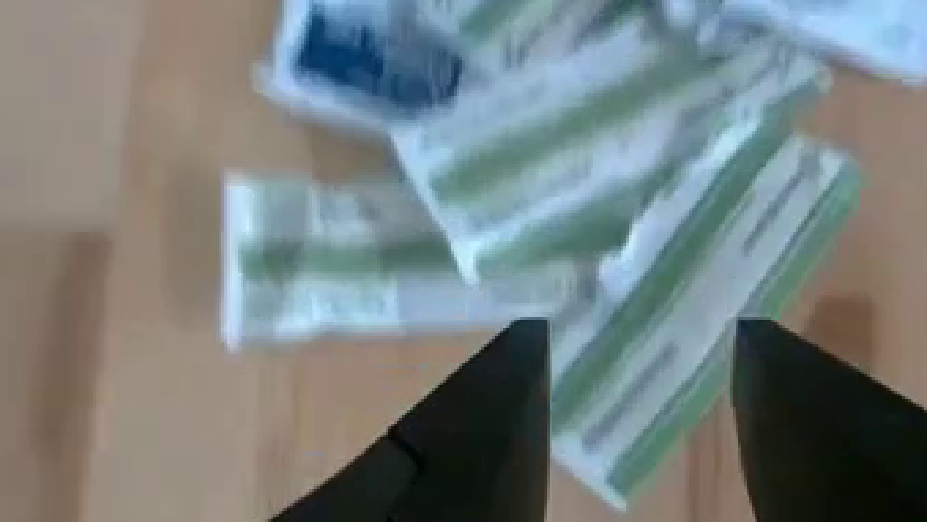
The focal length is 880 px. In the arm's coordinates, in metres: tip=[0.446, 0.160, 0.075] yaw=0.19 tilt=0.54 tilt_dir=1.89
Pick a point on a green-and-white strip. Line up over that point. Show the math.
Green-and-white strip: at (704, 293)
Going straight down, the gripper lands at: (644, 355)
Gap right in the picture: about 0.013 m
Gap up in the picture: about 0.013 m
Picture right, in the arm's axes = (cos(yaw), sin(yaw)) = (cos(0.19), sin(0.19)) = (0.982, 0.189)
Picture up, in the arm's axes = (-sin(yaw), cos(yaw)) = (-0.189, 0.982)
Move = gap right * picture right + gap up * picture up = 0.013 * (0.982, 0.189) + 0.013 * (-0.189, 0.982) = (0.010, 0.015) m
Goal = tip + move = (0.446, 0.160) + (0.010, 0.015) = (0.456, 0.175) m
Length of the move = sqrt(0.010^2 + 0.015^2) = 0.018 m
Lined up already (within 0.02 m)? 0.018 < 0.02, so yes
